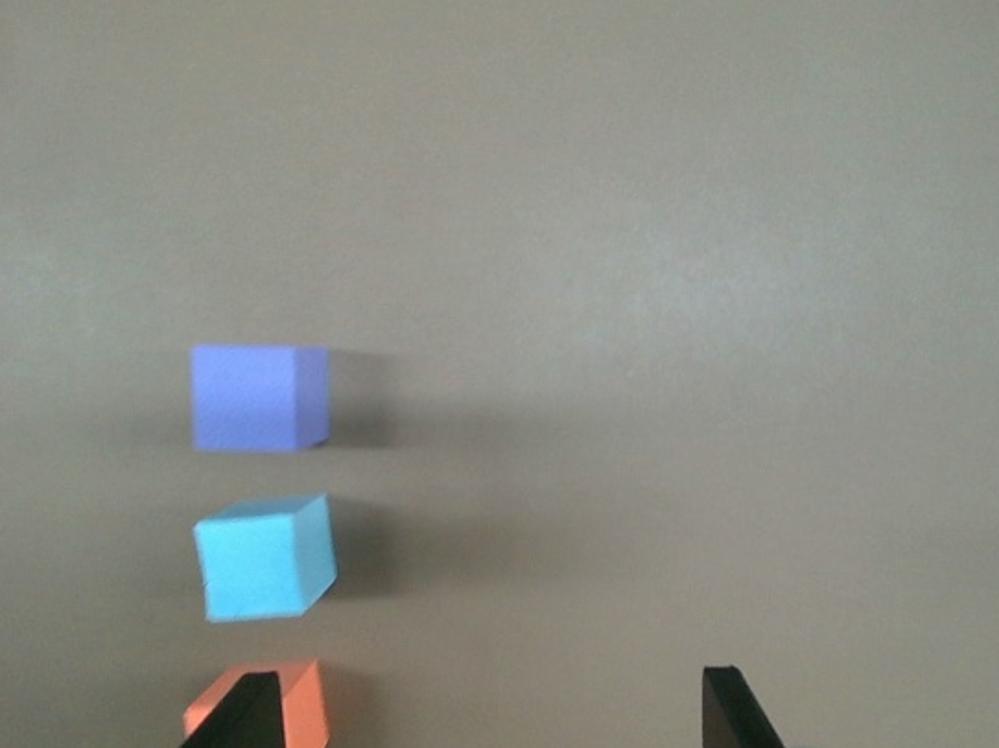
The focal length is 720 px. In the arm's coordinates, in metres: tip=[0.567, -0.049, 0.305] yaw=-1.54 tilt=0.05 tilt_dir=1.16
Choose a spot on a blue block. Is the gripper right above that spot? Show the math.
Blue block: pixel (264, 559)
Where the gripper would land: (541, 470)
Error right in the image ≈ -0.160 m
Error up in the image ≈ -0.042 m
Image right, in the arm's axes = (cos(yaw), sin(yaw)) = (cos(-1.54), sin(-1.54)) = (0.031, -1.000)
Image up, in the arm's axes = (-sin(yaw), cos(yaw)) = (1.000, 0.031)
Move = error right × image right + error up × image up = -0.160 × (0.031, -1.000) + (-0.042) × (1.000, 0.031) = (-0.047, 0.159) m
Target = tip + move = (0.567, -0.049) + (-0.047, 0.159) = (0.520, 0.110) m
Length of the move = √((-0.047)² + 0.159²) = 0.166 m
Lined up (within 0.02 m)? 0.166 ≥ 0.02, so no
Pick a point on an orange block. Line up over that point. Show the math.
Orange block: pixel (299, 715)
Where the gripper would land: (541, 470)
Error right in the image ≈ -0.154 m
Error up in the image ≈ -0.151 m
Image right, in the arm's axes = (cos(yaw), sin(yaw)) = (cos(-1.54), sin(-1.54)) = (0.031, -1.000)
Image up, in the arm's axes = (-sin(yaw), cos(yaw)) = (1.000, 0.031)
Move = error right × image right + error up × image up = -0.154 × (0.031, -1.000) + (-0.151) × (1.000, 0.031) = (-0.156, 0.149) m
Target = tip + move = (0.567, -0.049) + (-0.156, 0.149) = (0.411, 0.100) m
Length of the move = √((-0.156)² + 0.149²) = 0.216 m
Lined up to begin with (within 0.02 m)? 0.216 ≥ 0.02, so no
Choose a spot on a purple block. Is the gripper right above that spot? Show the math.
Purple block: pixel (257, 397)
Where the gripper would land: (541, 470)
Error right in the image ≈ -0.160 m
Error up in the image ≈ 0.053 m
Image right, in the arm's axes = (cos(yaw), sin(yaw)) = (cos(-1.54), sin(-1.54)) = (0.031, -1.000)
Image up, in the arm's axes = (-sin(yaw), cos(yaw)) = (1.000, 0.031)
Move = error right × image right + error up × image up = -0.160 × (0.031, -1.000) + 0.053 × (1.000, 0.031) = (0.048, 0.162) m
Target = tip + move = (0.567, -0.049) + (0.048, 0.162) = (0.615, 0.113) m
Length of the move = √(0.048² + 0.162²) = 0.169 m
Lined up (within 0.02 m)? 0.169 ≥ 0.02, so no
